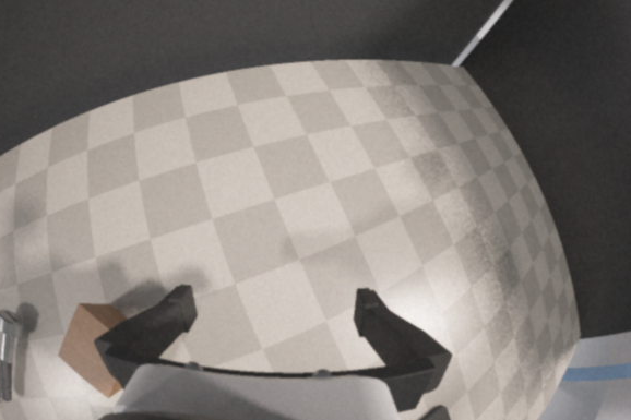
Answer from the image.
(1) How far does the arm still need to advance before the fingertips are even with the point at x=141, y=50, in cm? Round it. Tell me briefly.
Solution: Roughly 15 cm.
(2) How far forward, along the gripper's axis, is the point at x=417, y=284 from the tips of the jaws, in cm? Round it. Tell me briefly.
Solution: 10 cm or so.
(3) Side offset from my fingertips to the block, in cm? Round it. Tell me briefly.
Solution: 13 cm to the left, roughly.
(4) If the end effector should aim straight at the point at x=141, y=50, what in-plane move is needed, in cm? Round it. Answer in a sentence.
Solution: 16 cm to the left and 20 cm up should do it.
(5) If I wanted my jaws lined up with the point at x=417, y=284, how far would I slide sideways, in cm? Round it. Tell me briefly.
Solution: Best guess: 13 cm to the right.
